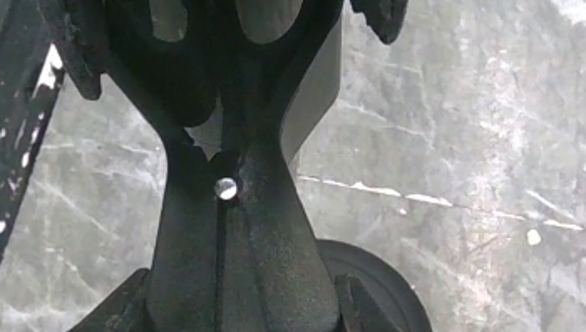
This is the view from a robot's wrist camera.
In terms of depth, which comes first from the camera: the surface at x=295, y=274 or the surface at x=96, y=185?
the surface at x=295, y=274
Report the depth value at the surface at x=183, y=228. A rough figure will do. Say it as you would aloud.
twelve centimetres
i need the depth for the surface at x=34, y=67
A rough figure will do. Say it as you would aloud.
forty centimetres
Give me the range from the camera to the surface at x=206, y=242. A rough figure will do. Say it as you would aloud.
twelve centimetres
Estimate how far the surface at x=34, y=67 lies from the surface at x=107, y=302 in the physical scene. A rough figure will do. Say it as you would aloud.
thirty-one centimetres
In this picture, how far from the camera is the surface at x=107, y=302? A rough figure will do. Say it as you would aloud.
twelve centimetres
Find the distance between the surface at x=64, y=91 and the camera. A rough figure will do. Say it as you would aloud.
forty centimetres
